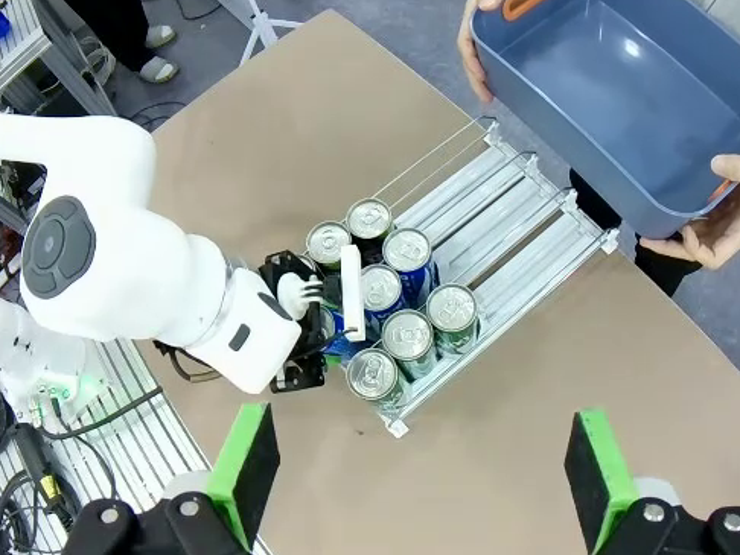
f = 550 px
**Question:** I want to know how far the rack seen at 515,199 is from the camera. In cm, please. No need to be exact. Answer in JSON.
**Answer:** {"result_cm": 72}

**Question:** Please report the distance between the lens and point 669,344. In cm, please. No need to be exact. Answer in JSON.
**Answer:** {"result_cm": 62}

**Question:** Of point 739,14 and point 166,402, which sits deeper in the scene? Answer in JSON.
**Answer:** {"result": "point 166,402"}

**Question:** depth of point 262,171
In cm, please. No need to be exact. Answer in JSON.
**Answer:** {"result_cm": 82}

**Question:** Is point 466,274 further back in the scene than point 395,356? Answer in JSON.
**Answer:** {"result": true}

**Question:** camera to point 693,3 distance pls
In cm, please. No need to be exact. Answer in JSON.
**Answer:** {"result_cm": 43}

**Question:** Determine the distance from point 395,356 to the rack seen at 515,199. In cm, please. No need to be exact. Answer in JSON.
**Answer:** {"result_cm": 31}

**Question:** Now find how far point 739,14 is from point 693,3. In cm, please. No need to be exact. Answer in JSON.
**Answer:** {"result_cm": 5}

